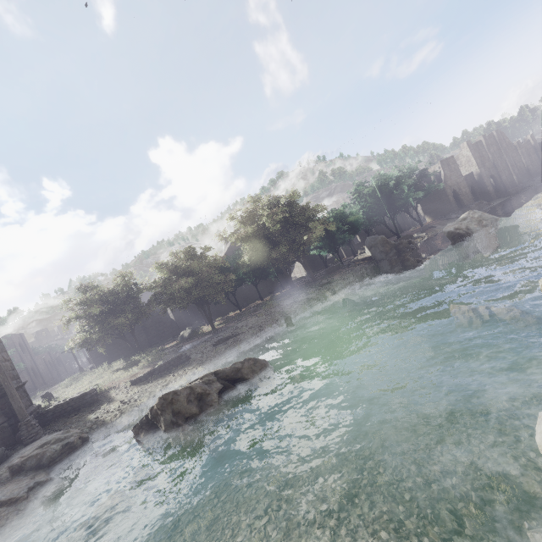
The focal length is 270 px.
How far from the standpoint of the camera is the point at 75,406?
53.9 ft

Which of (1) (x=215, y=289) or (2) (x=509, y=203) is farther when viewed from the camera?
(2) (x=509, y=203)

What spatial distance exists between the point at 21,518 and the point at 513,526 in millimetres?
13203

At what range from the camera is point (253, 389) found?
12070 mm

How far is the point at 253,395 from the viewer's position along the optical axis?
1180 cm

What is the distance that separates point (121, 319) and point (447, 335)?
2443cm

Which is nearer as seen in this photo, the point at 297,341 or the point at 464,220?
the point at 297,341

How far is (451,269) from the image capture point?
20703mm

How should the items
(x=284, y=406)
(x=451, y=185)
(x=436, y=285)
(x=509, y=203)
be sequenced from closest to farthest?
(x=284, y=406), (x=436, y=285), (x=509, y=203), (x=451, y=185)

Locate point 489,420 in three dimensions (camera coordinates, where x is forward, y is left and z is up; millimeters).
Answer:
(6586, -5320, -3633)

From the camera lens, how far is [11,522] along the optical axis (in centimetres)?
845

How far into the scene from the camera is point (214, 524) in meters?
6.48

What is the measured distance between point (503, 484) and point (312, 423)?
5.02 m

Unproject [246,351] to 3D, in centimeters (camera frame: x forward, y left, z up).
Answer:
(1845, 170, -551)

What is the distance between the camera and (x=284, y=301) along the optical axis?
91.9ft

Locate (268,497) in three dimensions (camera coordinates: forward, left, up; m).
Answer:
(6.55, 0.05, -5.48)

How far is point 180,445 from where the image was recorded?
32.2ft

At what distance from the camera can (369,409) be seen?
8.68 meters

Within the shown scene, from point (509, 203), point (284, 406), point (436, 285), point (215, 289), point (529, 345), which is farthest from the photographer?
point (509, 203)

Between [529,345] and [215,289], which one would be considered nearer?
[529,345]

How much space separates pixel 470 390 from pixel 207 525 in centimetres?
784

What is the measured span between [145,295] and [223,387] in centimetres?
6945

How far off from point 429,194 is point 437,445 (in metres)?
56.6
